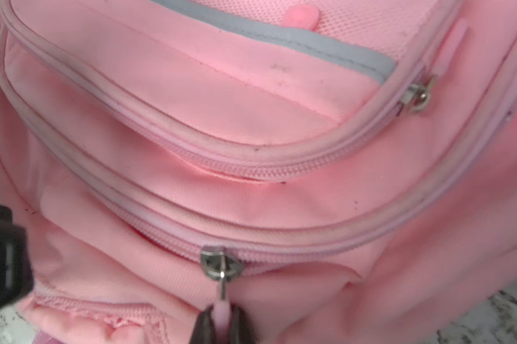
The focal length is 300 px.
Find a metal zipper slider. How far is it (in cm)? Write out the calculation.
Location: (222, 266)
Endpoints: (208, 277), (237, 259)
Apparent size = sqrt((237 - 208)**2 + (277 - 259)**2) = 34 px
True size ~ 1.1 cm
Distance = focal length * true size / apparent size = 300 * 1.1 / 34 = 9.7 cm
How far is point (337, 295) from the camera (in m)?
0.113
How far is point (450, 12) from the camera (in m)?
0.101
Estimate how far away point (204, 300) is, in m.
0.104
